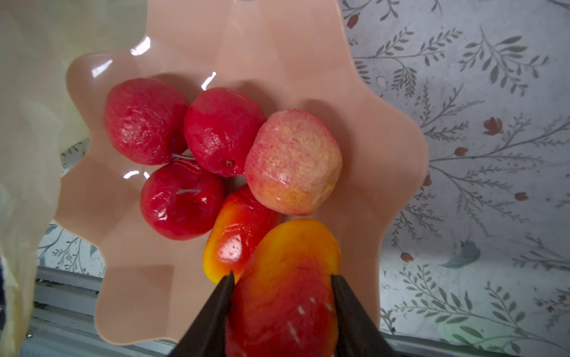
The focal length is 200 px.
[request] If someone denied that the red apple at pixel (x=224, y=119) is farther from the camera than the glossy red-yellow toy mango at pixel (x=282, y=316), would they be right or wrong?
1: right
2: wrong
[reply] 2
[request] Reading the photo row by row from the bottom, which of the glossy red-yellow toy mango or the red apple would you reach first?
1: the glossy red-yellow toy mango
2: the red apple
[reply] 1
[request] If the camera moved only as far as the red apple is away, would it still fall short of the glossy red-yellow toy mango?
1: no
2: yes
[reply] 1
